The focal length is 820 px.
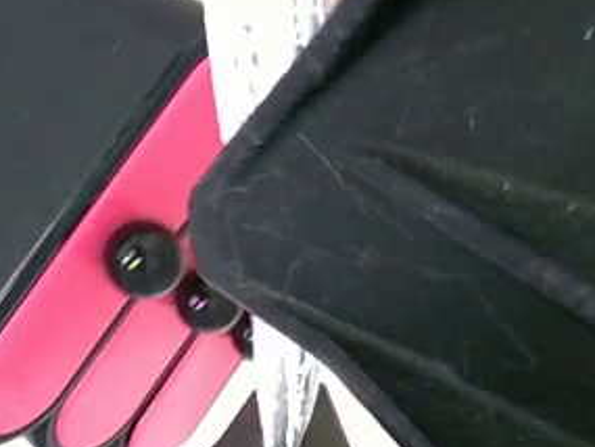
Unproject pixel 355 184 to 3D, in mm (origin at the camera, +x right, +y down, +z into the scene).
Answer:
(6, -4, 78)

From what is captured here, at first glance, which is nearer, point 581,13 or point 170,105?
point 581,13

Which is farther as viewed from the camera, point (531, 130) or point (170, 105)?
point (170, 105)

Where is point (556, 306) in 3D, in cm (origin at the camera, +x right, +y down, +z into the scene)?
(2.1, 0.7, 6.5)

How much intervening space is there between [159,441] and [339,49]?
0.368 metres

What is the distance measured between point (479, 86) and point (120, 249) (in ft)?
0.825

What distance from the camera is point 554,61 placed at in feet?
0.200

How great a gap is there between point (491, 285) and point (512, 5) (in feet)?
0.074

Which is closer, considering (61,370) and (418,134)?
(418,134)

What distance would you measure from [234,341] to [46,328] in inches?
4.86

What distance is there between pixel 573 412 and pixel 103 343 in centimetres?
29.2

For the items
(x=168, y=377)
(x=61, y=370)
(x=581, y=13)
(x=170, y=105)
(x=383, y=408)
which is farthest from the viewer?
(x=168, y=377)

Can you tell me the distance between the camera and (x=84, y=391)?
0.343 meters

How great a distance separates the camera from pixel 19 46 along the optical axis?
0.324 meters

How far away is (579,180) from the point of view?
62 millimetres

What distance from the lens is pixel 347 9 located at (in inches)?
2.76

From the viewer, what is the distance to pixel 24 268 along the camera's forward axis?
290 mm

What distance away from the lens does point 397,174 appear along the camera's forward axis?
7.4 centimetres

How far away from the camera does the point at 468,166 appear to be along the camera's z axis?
6.9cm

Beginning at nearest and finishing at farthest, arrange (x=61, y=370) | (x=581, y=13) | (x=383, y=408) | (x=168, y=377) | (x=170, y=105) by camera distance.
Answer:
1. (x=581, y=13)
2. (x=383, y=408)
3. (x=170, y=105)
4. (x=61, y=370)
5. (x=168, y=377)

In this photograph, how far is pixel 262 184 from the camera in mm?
88

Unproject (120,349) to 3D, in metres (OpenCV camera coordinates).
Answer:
(-0.076, 0.054, 0.349)
